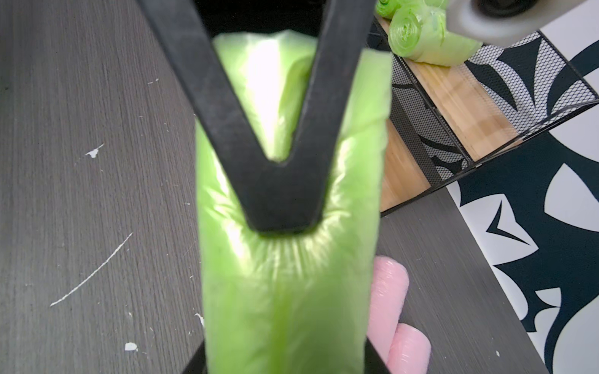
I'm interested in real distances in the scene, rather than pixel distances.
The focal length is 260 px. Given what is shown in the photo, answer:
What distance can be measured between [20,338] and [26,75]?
25.9 cm

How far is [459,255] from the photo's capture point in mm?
481

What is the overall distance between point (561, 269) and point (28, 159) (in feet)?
2.52

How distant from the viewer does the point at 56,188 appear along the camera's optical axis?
9.61 inches

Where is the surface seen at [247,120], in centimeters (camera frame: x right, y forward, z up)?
(-1.0, 4.8, 1.2)

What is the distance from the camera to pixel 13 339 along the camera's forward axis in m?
0.19

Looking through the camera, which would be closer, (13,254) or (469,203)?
(13,254)

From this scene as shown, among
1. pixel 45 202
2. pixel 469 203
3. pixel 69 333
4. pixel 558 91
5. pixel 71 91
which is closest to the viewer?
pixel 69 333

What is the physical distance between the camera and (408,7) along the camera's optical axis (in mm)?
300

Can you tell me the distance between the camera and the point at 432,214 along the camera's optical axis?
0.49 metres

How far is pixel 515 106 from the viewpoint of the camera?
483 mm

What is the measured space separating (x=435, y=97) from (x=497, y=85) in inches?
11.28

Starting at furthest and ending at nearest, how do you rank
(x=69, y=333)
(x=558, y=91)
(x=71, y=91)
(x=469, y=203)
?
(x=469, y=203) → (x=558, y=91) → (x=71, y=91) → (x=69, y=333)

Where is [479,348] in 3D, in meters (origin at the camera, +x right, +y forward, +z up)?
(0.276, 0.405, -0.231)

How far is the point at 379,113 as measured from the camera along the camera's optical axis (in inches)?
2.35

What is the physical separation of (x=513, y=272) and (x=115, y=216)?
0.67 m

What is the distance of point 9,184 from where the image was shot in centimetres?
22.9

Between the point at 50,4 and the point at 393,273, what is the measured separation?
55.6 centimetres

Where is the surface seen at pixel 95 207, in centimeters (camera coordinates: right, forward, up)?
(-20.8, 25.2, -2.0)

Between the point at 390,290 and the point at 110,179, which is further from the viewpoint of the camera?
the point at 390,290

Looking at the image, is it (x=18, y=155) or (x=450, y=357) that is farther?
(x=450, y=357)

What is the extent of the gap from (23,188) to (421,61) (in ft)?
1.49

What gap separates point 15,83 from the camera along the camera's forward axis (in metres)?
0.27
